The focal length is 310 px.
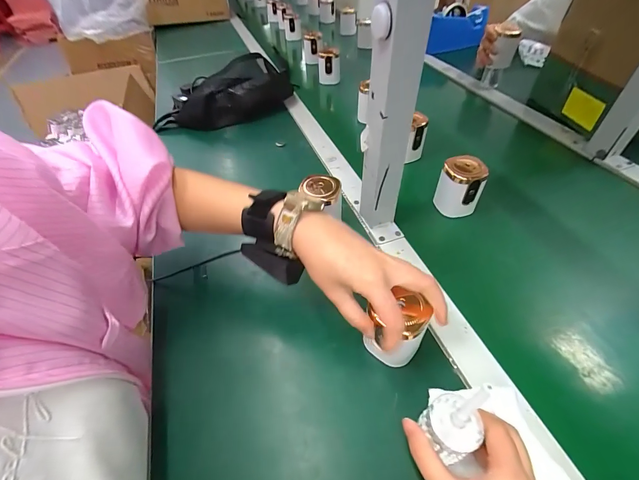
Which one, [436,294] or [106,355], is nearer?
[106,355]

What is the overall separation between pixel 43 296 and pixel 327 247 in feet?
0.609

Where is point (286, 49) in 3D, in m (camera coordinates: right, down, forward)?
(-0.133, -0.770, 1.272)

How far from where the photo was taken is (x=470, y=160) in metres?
0.449

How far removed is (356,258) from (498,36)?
0.754m

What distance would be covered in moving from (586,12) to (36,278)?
89.9 cm

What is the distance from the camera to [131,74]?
1175mm

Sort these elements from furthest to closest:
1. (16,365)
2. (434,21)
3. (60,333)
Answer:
1. (434,21)
2. (60,333)
3. (16,365)

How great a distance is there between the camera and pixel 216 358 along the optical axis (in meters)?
0.347

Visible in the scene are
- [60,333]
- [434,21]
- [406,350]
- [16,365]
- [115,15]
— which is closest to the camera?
[16,365]

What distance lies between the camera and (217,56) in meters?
1.072

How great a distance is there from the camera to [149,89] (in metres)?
1.187

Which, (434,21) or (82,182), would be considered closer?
(82,182)

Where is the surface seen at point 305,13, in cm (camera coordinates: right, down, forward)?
(-7.1, -111.6, 154.8)

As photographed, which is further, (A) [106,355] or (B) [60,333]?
(A) [106,355]

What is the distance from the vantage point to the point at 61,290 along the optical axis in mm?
189

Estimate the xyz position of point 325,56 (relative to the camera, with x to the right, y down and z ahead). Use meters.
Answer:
(0.016, -0.474, 0.814)

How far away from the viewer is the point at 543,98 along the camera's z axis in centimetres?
72.7

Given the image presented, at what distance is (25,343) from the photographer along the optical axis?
6.60 inches

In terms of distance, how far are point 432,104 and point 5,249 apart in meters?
1.217

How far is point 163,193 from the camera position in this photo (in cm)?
30.7

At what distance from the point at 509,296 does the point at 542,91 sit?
21.65 inches

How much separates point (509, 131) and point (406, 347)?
2.369 ft
